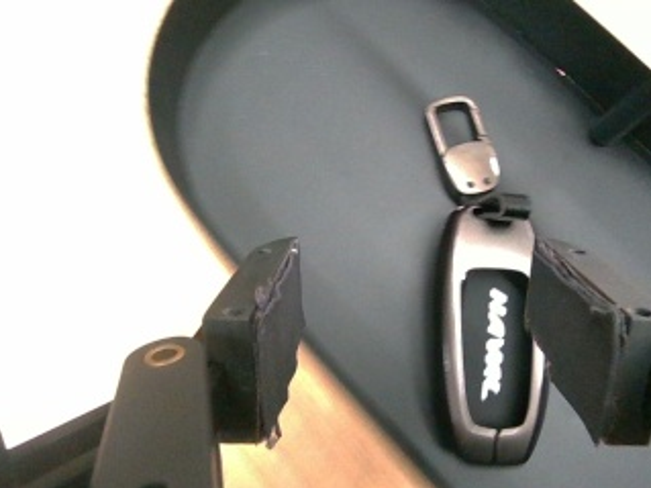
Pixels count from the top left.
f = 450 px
### Is the small metal clip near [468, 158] narrow enough for fingers limited to a 9 mm opening? True or false?
false

### In the image, should the key fob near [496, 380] move up or down to reach the small metal clip?
up

